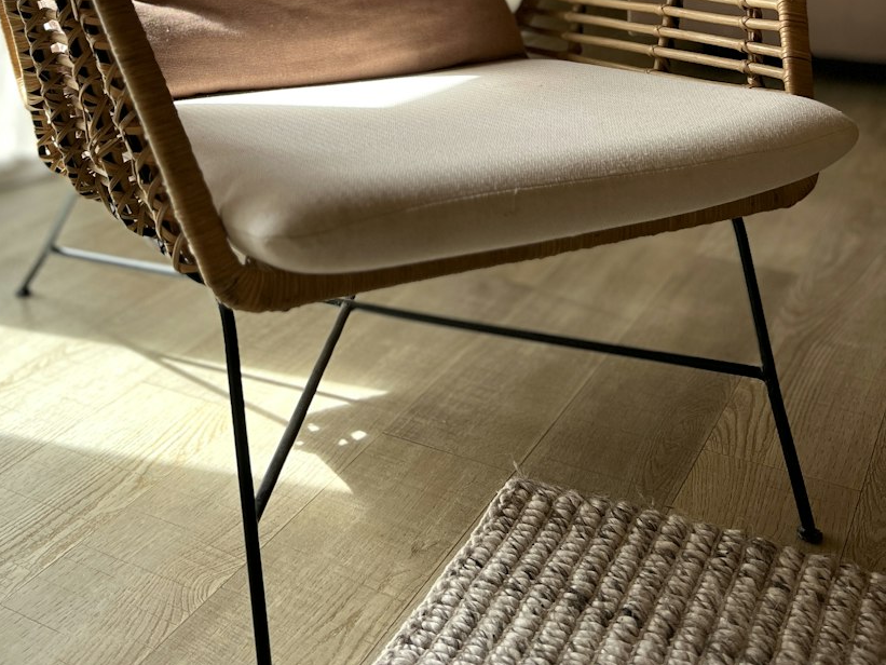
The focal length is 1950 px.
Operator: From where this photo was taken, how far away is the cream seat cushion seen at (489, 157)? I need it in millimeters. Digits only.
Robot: 1483
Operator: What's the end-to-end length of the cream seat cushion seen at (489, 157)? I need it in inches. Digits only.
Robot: 19.7
